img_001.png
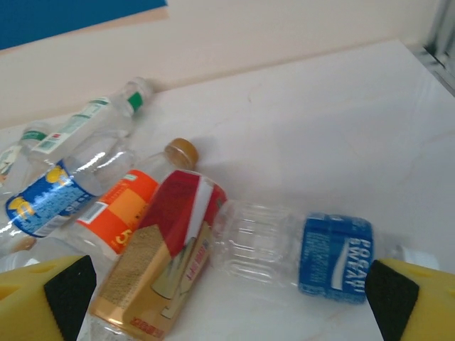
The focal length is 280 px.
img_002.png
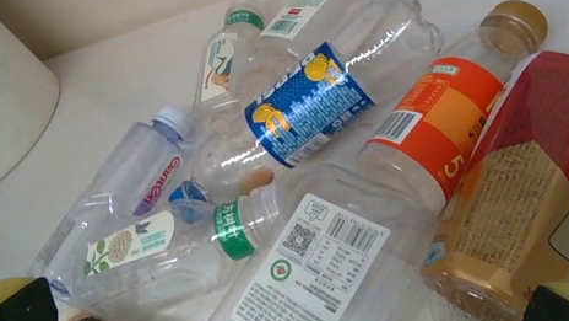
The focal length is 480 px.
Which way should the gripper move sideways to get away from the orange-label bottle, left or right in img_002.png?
left
